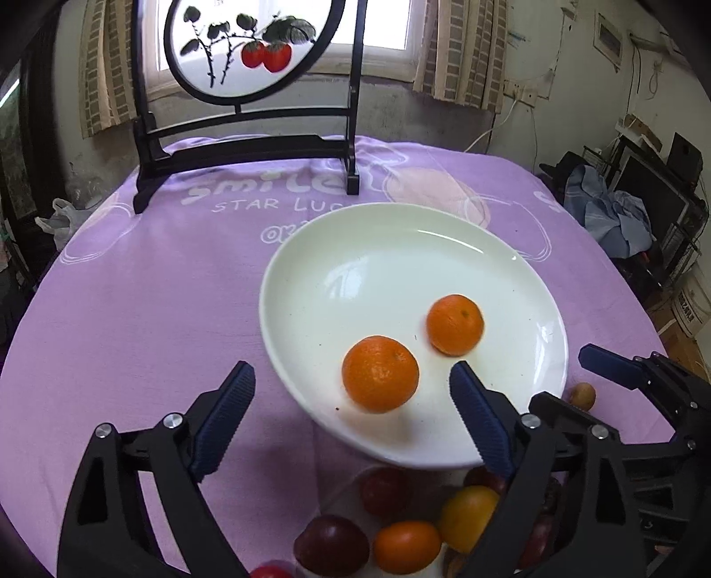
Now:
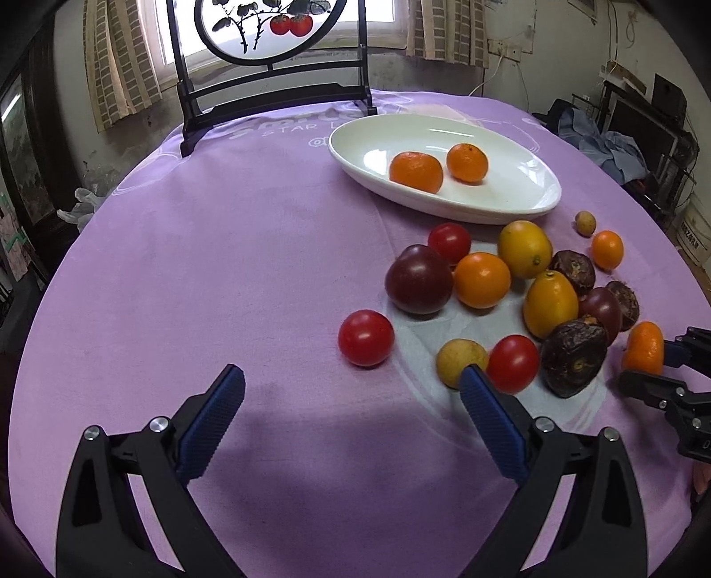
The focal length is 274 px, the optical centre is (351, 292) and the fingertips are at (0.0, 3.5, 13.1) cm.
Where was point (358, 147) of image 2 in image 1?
[317, 261]
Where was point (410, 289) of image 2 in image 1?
[318, 566]
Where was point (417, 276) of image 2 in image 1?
[326, 559]
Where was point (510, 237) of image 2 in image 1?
[460, 516]
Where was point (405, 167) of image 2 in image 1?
[366, 374]
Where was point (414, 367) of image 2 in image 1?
out of view
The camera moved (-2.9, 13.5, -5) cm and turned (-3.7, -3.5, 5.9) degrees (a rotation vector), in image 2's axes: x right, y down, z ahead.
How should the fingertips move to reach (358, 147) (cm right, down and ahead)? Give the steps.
Same point in image 1: (317, 261)
Lens distortion: too large to triangulate
Depth ≈ 28.2 cm
Right of the camera ≈ 0.8 cm
Down from the camera ≈ -16.6 cm
From the fingertips = (right, down, depth) - fingertips = (0.8, -16.6, 28.2) - (0.0, 3.5, 13.1) = (0.8, -20.1, 15.1) cm
Between the fingers? no
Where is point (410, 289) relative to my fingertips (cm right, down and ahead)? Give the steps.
Same point in image 1: (318, 566)
Lens distortion: too large to triangulate
Depth ≈ 14.1 cm
Right of the camera = (x - centre x) × depth / focal length = (410 - 351) × 14.1 / 274 = 3.0 cm
Down from the camera = (y - centre y) × depth / focal length = (289 - 292) × 14.1 / 274 = -0.2 cm
From the fingertips = (right, down, depth) - fingertips = (3.0, -0.2, 14.1) - (0.0, 3.5, 13.1) = (3.0, -3.7, 1.0) cm
Between the fingers? no
